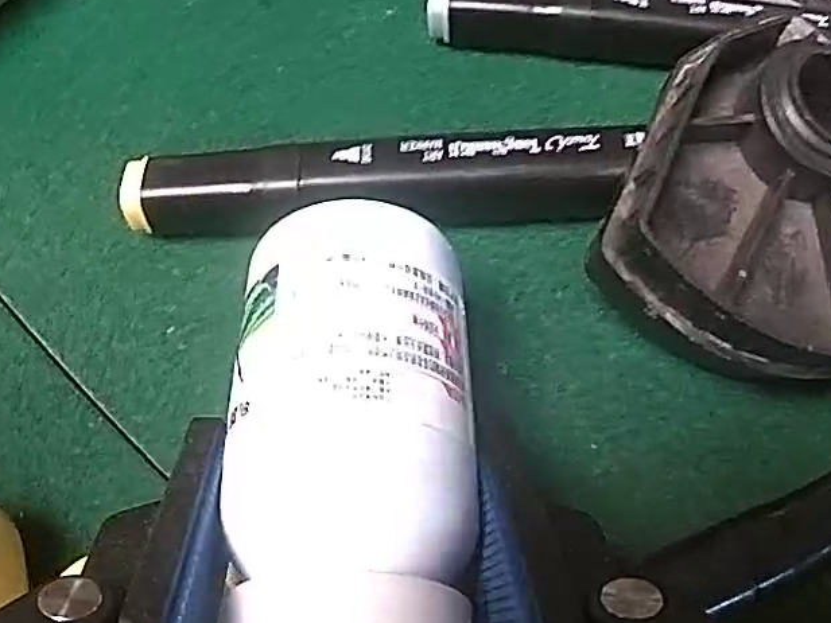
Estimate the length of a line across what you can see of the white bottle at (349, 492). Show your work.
Real size ≈ 2.9 cm
Edges: (221, 492), (476, 492)
Apparent size = 476 - 221 = 255 px
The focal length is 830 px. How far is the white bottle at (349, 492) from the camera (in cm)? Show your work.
Depth = focal length · real size / apparent size = 830 · 2.9 / 255 = 9.4 cm
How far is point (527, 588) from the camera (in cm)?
7.7
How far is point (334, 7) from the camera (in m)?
0.193
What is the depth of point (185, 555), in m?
0.083
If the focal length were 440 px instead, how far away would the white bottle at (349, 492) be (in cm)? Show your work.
Depth = focal length · real size / apparent size = 440 · 2.9 / 255 = 5.0 cm
